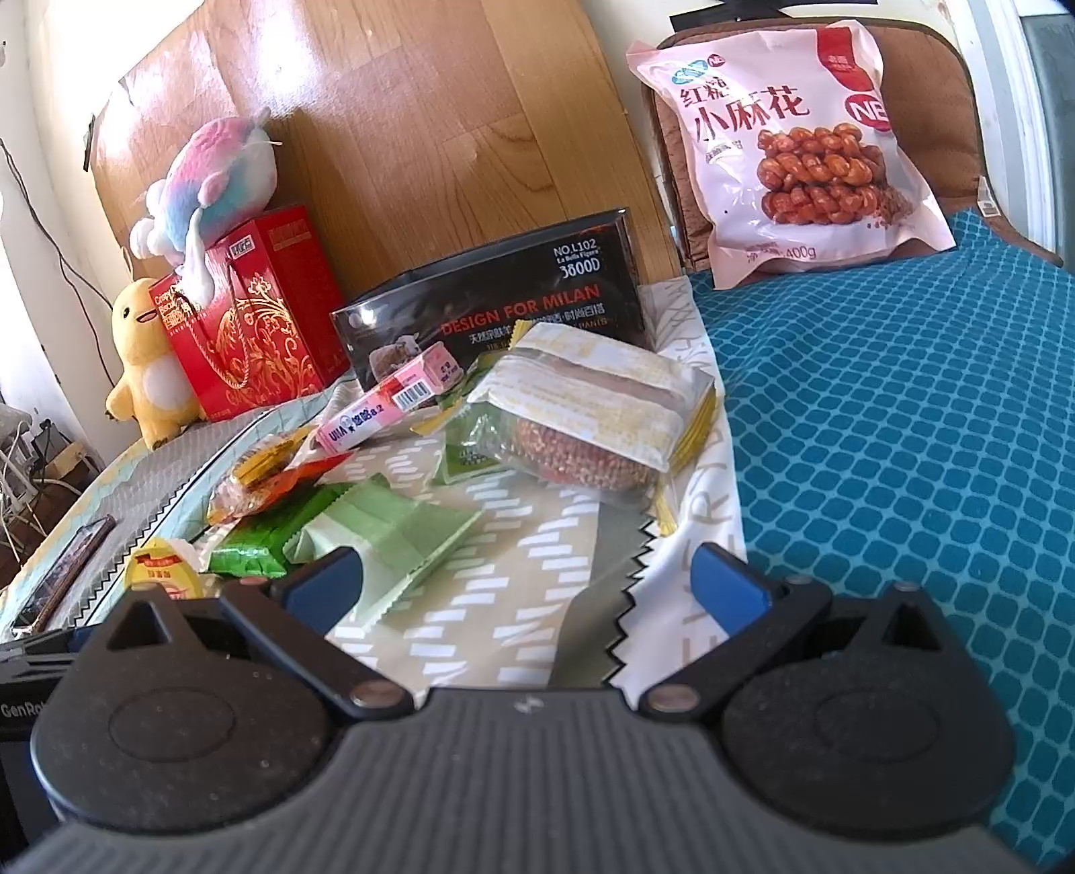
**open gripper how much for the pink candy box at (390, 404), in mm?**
23 millimetres.

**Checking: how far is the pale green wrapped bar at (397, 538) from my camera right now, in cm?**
18.2 centimetres.

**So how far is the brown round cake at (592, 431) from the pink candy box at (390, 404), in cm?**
14.0 centimetres.

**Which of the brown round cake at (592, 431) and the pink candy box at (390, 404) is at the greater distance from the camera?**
The pink candy box.

